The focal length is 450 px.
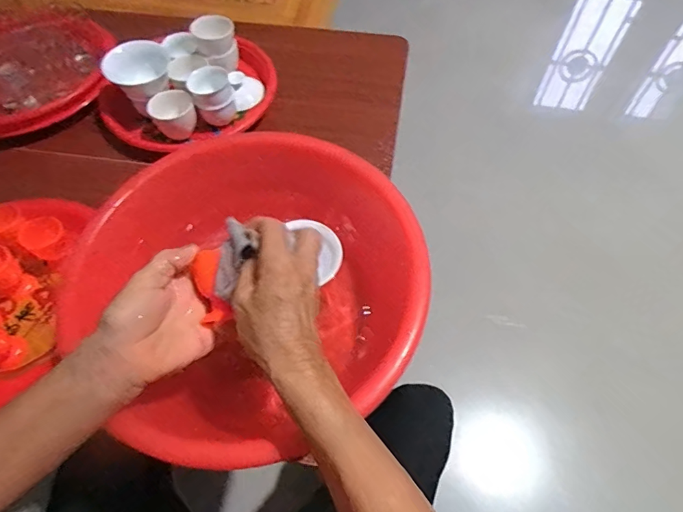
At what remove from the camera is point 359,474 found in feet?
0.916

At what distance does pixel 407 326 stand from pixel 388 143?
0.319m

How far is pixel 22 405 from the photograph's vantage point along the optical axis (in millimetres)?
313

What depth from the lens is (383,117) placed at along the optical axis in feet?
2.184

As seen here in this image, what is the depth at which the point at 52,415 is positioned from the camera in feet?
1.025

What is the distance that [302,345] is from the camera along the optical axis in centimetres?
30.6

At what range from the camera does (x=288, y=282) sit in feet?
1.043

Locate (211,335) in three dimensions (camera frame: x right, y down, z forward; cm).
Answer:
(-10.7, 6.6, 37.3)

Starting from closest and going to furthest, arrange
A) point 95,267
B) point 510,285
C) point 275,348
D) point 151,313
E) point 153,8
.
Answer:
1. point 275,348
2. point 151,313
3. point 95,267
4. point 153,8
5. point 510,285

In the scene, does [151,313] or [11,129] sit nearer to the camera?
[151,313]

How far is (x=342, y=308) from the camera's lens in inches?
19.07

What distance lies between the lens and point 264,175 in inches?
20.45

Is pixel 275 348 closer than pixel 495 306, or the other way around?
pixel 275 348

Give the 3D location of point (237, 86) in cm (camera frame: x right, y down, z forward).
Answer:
(-14.8, -24.1, 64.4)

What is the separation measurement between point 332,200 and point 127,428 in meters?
0.305

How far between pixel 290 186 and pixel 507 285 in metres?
1.827

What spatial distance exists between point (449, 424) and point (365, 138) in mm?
405

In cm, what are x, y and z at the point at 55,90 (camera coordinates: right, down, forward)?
(-41.9, -24.2, 66.4)

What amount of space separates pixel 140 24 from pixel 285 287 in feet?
2.290

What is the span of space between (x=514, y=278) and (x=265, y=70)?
1773mm

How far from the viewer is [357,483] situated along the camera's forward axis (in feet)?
0.911

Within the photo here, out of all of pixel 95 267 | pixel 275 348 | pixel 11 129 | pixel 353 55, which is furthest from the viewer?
pixel 353 55

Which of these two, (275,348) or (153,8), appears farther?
(153,8)
